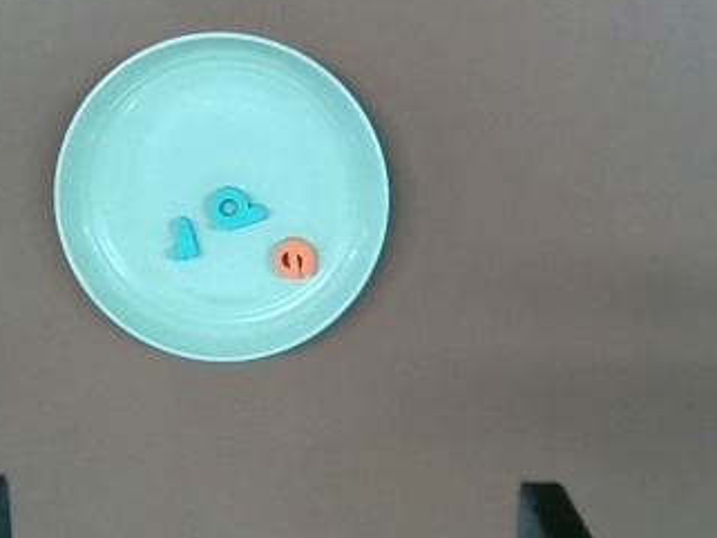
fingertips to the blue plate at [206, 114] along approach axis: 14.6 in
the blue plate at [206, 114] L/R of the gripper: left
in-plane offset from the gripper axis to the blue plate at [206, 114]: 2.4 in to the left, 2.4 in up
